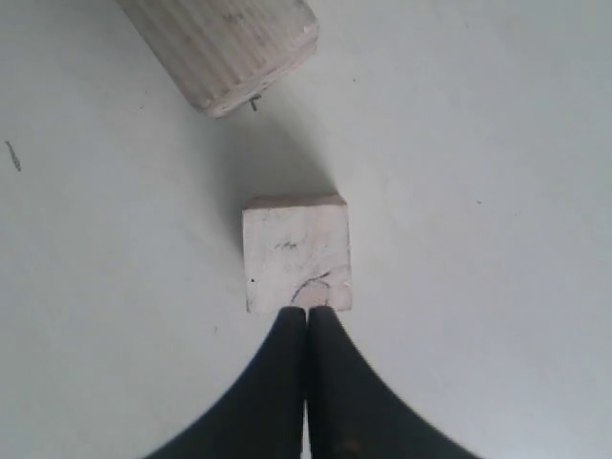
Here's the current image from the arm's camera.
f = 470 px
Q: Is it pixel <392, 426> or pixel <130, 444> that's closer to the camera?
A: Pixel <392, 426>.
Q: how far away is pixel <497, 438> from the camera in this shot
A: About 22.4 cm.
Q: Could you estimate how far pixel <147, 187> is from the camera?
A: About 20.7 cm.
